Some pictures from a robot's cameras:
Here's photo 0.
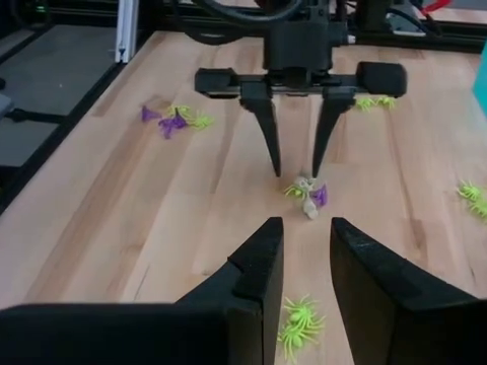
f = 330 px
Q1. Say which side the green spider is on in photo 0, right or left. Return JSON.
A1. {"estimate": "right"}

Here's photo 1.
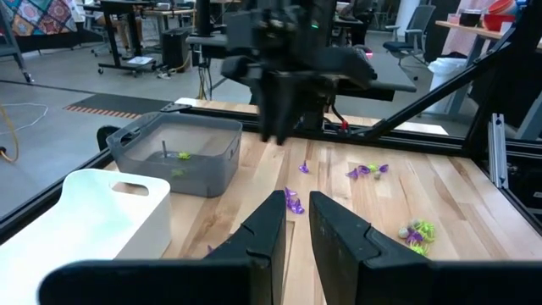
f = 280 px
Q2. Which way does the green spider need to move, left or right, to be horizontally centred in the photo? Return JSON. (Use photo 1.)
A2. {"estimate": "left"}

